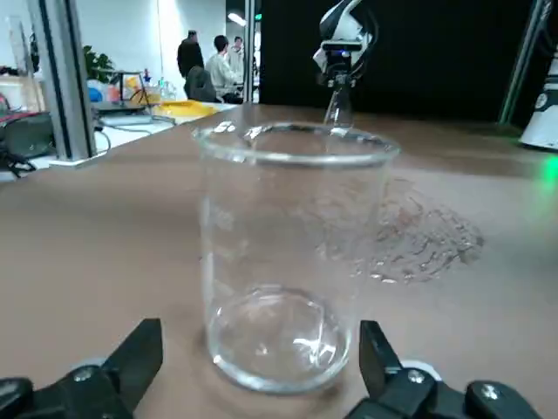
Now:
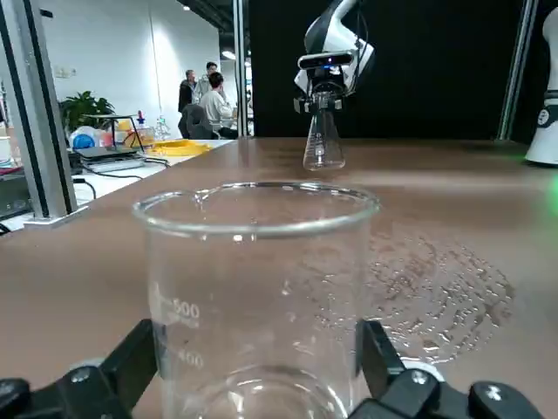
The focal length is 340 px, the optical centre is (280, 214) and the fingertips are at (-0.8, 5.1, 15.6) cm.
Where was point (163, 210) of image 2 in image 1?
[219, 138]
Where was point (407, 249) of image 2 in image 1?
[398, 206]
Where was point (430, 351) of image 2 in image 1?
[407, 277]
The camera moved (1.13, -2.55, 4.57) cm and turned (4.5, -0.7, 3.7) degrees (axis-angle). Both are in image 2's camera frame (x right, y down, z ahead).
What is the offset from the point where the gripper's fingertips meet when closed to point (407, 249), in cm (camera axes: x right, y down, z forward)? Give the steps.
Match in image 1: (398, 206)
Lens distortion: small
Corrected for the turn = (398, 206) rotated by (-4.5, 0.7, -3.7) degrees = (403, 225)
Shift in y = 225 - 249 = -24 px
Pixels from centre = 225 - 214 = 11 px
Depth = (focal length * move down - pixels from centre * move ahead) / shift = (340 * (-2.55) - 11 * 4.57) / (-24) = (-867 - 50.27) / (-24) = -917.27 / (-24) = 38.2 cm
Right of the camera = (x - centre x) * depth / focal length = (407 - 280) * 38.2 / 340 = 14.3 cm
Down from the camera = (y - centre y) * depth / focal length = (249 - 214) * 38.2 / 340 = 3.9 cm
Offset = (right, down, depth) - fingertips = (14.3, 3.9, 38.2) - (-0.8, 5.1, 15.6) = (15.1, -1.2, 22.6) cm
Between the fingers? no
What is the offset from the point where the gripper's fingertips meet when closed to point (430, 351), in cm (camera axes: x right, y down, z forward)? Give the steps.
Match in image 1: (407, 277)
Lens distortion: small
Corrected for the turn = (407, 277) rotated by (-4.5, 0.7, -3.7) degrees = (419, 297)
Shift in y = 297 - 351 = -54 px
Pixels from centre = 297 - 214 = 83 px
Depth = (focal length * move down - pixels from centre * move ahead) / shift = (340 * (-2.55) - 83 * 4.57) / (-54) = (-867 - 379.31) / (-54) = -1246.31 / (-54) = 23.1 cm
Right of the camera = (x - centre x) * depth / focal length = (430 - 280) * 23.1 / 340 = 10.2 cm
Down from the camera = (y - centre y) * depth / focal length = (351 - 214) * 23.1 / 340 = 9.3 cm
Offset = (right, down, depth) - fingertips = (10.2, 9.3, 23.1) - (-0.8, 5.1, 15.6) = (11.0, 4.2, 7.5) cm
Between the fingers? no
